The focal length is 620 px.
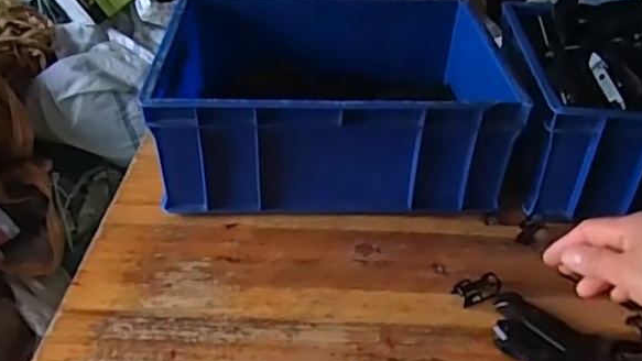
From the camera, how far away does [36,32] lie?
4.775ft

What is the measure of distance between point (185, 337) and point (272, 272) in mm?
93

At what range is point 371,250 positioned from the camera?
1.837 feet

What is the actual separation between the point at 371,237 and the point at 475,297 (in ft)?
0.370

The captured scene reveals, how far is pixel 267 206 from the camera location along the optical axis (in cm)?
58.5

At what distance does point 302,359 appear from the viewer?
0.463 m

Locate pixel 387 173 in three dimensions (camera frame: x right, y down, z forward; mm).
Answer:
(61, -7, 570)

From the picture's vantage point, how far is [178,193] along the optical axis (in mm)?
574

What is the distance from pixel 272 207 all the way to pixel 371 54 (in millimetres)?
247

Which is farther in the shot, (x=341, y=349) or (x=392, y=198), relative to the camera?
(x=392, y=198)

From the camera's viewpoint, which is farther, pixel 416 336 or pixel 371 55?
pixel 371 55

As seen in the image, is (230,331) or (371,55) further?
(371,55)

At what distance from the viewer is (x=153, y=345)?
1.553 feet

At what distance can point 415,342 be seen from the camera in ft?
1.566

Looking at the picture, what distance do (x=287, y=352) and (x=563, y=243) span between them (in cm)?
21.8

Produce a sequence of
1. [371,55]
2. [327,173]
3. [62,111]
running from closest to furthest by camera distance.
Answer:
[327,173], [371,55], [62,111]

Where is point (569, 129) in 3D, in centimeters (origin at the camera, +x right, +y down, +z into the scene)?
(21.6, -4.4, 52.9)

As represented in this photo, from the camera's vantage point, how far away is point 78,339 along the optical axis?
474mm

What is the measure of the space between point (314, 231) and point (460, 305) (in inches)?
5.99

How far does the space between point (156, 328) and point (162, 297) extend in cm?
3.2

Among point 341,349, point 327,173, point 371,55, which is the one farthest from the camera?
point 371,55

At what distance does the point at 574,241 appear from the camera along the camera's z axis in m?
0.433

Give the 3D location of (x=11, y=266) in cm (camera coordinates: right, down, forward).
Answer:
(-65.1, 18.2, 132.0)
